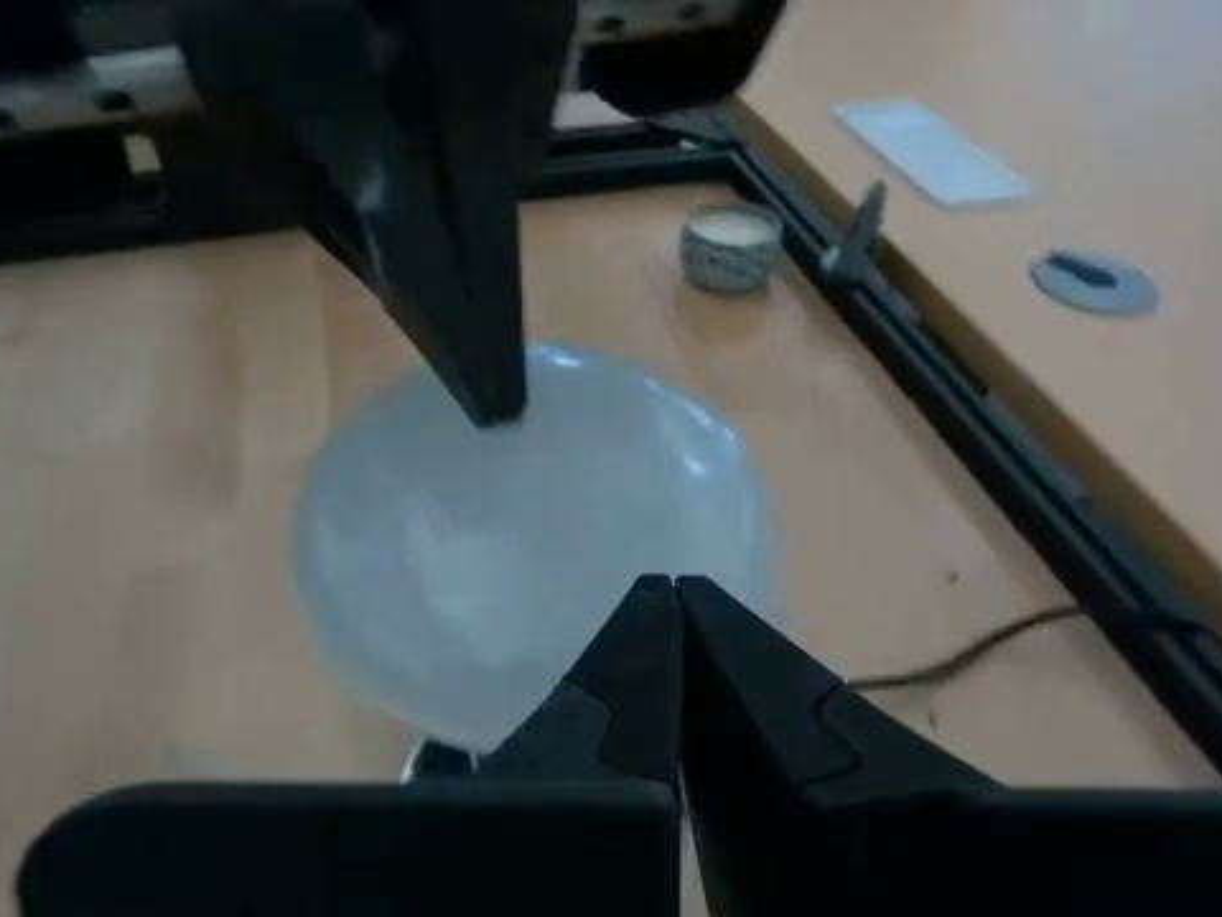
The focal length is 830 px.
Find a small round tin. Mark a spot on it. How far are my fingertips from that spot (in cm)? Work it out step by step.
Where the fingertips would meet: at (670, 604), depth ~ 10.9 cm
Small round tin: at (731, 248), depth ~ 48.3 cm
Ahead = object depth - fingertip depth = 48.3 - 10.9 = 37.4 cm
Right of the fingertips ~ 7.2 cm
Down from the fingertips ~ -14.3 cm
Total distance = sqrt(ahead**2 + right**2 + down**2) = sqrt(37.4**2 + 7.2**2 + (-14.3)**2) = 40.7 cm
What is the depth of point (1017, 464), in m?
0.381
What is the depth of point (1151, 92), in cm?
74.4
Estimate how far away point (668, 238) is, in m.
0.550
